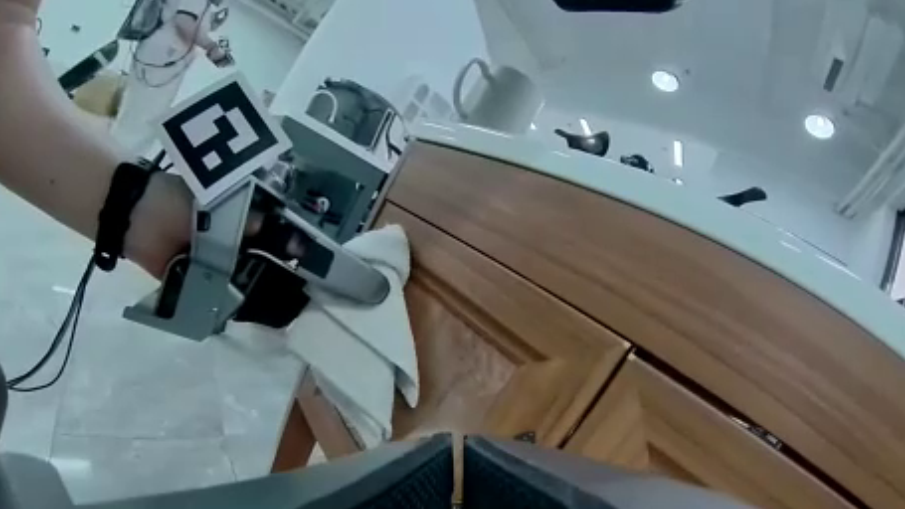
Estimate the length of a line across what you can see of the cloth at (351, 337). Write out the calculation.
Actual size ≈ 9.6 cm
Opposite edges: (289, 343), (410, 333)
Size in the image = √((410 - 289)² + (343 - 333)²) = 121 px
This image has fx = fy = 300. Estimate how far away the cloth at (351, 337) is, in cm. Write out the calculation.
Distance = focal length × actual size / size in the image = 300 × 9.6 / 121 = 23.8 cm
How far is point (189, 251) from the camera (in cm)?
14.3
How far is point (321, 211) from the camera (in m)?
2.127
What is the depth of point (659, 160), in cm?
661.1
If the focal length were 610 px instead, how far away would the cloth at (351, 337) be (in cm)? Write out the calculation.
Distance = focal length × actual size / size in the image = 610 × 9.6 / 121 = 48.4 cm
